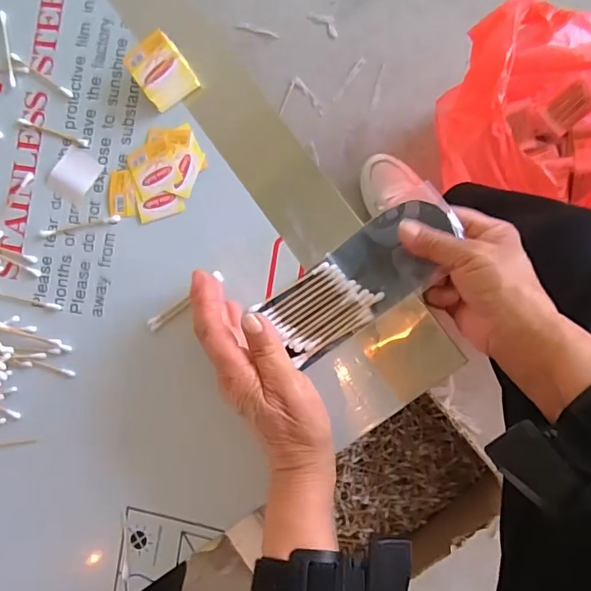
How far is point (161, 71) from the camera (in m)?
0.40
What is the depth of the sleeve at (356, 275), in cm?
37.6
